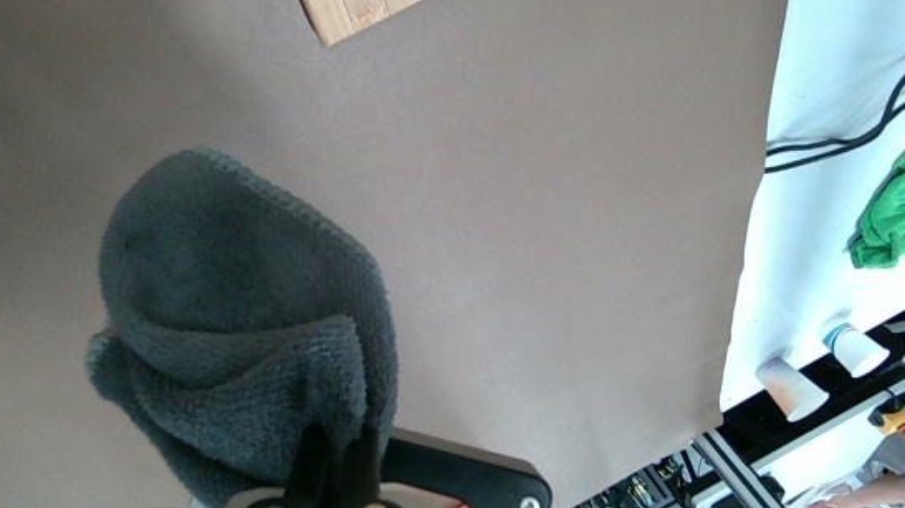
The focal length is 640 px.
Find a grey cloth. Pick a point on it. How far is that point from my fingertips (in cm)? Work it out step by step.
Where the fingertips would meet: pixel (340, 489), depth: about 16.4 cm
Grey cloth: pixel (248, 335), depth: about 16.3 cm
Ahead = object depth - fingertip depth = 16.3 - 16.4 = -0.1 cm
Right of the fingertips: about -2.3 cm
Down from the fingertips: about -4.0 cm
Total distance = sqrt(ahead^2 + right^2 + down^2) = sqrt((-0.1)^2 + (-2.3)^2 + (-4.0)^2) = 4.6 cm
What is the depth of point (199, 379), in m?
0.161
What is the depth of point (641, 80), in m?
0.493
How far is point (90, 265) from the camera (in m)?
0.413
